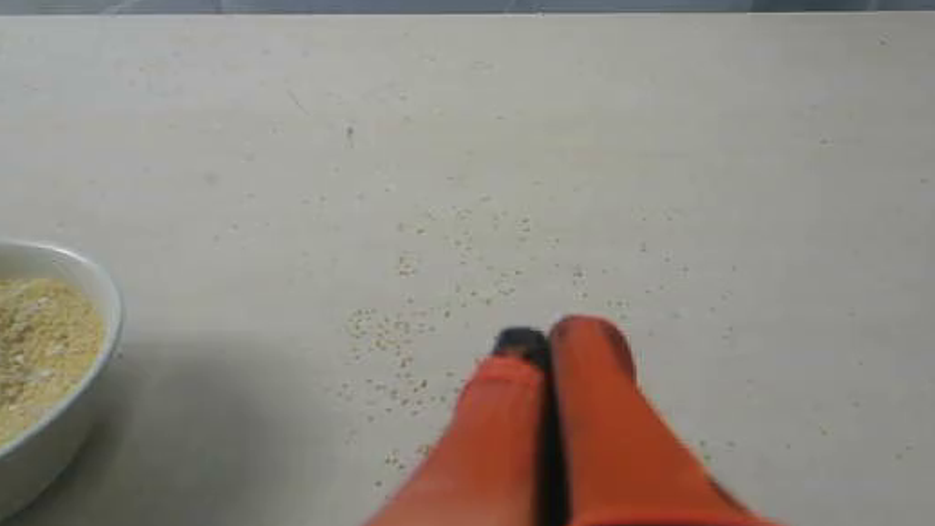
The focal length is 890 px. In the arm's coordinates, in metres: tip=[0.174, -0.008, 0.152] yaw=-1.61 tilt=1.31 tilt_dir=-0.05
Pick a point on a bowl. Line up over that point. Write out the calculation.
Bowl: pixel (8, 479)
Going straight down, the gripper lands: below the image
Offset right in the image ≈ -0.152 m
Offset up in the image ≈ 0.086 m
Image right, in the arm's axes = (cos(yaw), sin(yaw)) = (cos(-1.61), sin(-1.61)) = (-0.039, -0.999)
Image up, in the arm's axes = (-sin(yaw), cos(yaw)) = (0.999, -0.039)
Move = offset right × image right + offset up × image up = -0.152 × (-0.039, -0.999) + 0.086 × (0.999, -0.039) = (0.092, 0.148) m
New position = tip + move = (0.174, -0.008) + (0.092, 0.148) = (0.266, 0.140) m
Length of the move = √(0.092² + 0.148²) = 0.174 m
Lined up already (within 0.02 m)? 0.174 ≥ 0.02, so no
